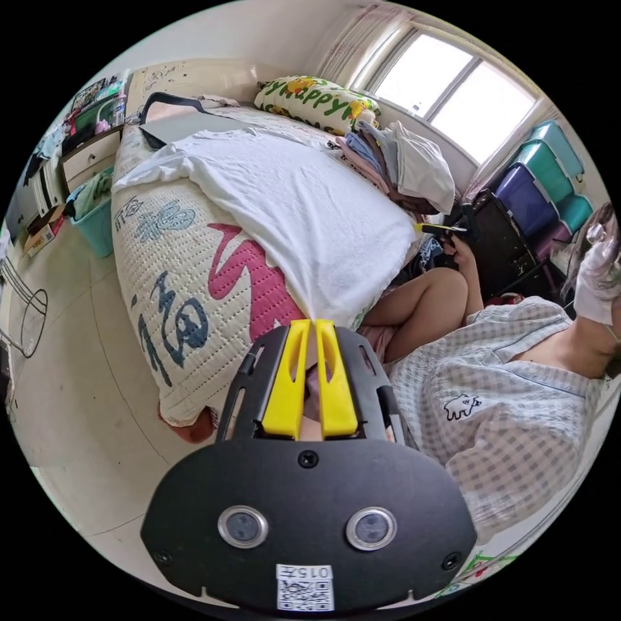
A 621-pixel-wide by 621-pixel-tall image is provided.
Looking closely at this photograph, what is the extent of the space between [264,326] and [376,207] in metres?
0.432

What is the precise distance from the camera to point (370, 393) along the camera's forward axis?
0.234 feet

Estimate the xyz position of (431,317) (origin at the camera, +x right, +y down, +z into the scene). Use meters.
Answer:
(0.350, 0.000, 0.475)

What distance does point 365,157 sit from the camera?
0.515 meters

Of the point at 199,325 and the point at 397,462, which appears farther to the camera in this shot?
the point at 199,325

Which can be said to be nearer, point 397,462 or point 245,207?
point 397,462

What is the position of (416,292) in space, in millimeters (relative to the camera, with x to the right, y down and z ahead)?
(323, -79, 520)

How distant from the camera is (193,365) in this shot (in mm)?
149

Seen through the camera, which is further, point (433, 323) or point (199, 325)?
point (433, 323)

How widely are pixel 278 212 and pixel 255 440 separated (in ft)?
0.934

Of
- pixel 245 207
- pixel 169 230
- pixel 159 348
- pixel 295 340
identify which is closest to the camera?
pixel 295 340

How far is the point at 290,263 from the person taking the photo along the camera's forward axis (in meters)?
0.212

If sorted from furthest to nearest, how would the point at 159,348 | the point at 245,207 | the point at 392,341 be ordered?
the point at 392,341 > the point at 245,207 > the point at 159,348

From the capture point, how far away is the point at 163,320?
149 mm

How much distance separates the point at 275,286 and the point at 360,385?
0.146 m

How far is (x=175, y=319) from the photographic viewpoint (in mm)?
151

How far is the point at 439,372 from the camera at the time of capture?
1.212ft

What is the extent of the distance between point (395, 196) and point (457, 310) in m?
0.447

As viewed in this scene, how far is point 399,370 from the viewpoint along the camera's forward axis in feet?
1.548

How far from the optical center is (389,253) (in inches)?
12.73

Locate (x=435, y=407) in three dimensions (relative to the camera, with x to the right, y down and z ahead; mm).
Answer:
(266, 198, 318)

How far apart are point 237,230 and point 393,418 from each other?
0.257m

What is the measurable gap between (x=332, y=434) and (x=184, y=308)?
17.6 centimetres
